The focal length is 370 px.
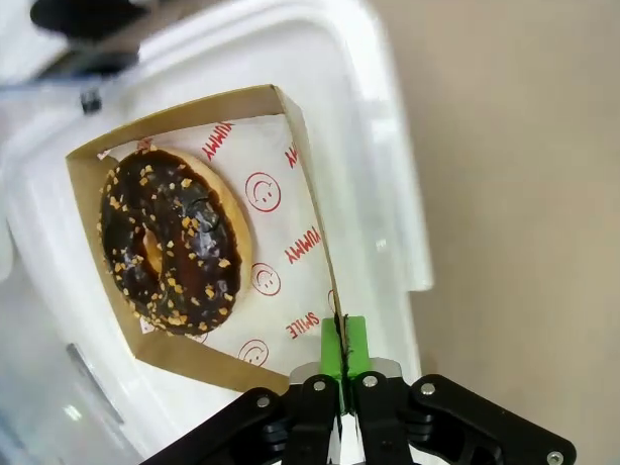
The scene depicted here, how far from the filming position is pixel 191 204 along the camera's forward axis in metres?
0.140

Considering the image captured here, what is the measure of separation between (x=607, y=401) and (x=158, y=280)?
40.8 cm

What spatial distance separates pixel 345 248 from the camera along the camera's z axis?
0.715 feet

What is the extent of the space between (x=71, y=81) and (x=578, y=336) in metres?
0.377

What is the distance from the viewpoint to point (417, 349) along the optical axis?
0.248m

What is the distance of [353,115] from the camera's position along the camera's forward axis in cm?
18.8

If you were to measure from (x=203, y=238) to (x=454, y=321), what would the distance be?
0.598 feet

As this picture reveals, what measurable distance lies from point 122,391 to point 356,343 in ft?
0.935

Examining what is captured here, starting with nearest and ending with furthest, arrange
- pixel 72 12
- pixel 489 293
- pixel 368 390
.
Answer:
pixel 368 390 < pixel 72 12 < pixel 489 293

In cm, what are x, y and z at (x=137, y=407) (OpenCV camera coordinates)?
(-17.1, 17.4, 30.7)

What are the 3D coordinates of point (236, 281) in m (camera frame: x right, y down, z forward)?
(-0.030, 0.020, 0.149)

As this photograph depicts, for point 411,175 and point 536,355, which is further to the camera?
point 536,355

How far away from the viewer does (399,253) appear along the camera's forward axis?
0.650 feet

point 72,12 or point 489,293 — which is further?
point 489,293

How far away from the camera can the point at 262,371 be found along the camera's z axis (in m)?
0.184

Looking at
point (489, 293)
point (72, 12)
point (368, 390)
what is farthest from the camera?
point (489, 293)

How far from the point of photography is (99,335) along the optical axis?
281mm

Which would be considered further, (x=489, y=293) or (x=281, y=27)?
(x=489, y=293)

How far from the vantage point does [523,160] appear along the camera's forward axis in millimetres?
194

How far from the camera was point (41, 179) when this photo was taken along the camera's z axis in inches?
9.16

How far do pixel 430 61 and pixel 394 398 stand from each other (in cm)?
17.3

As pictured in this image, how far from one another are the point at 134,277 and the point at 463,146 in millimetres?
191

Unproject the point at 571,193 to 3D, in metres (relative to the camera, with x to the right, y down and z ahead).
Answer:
(0.170, -0.026, 0.195)
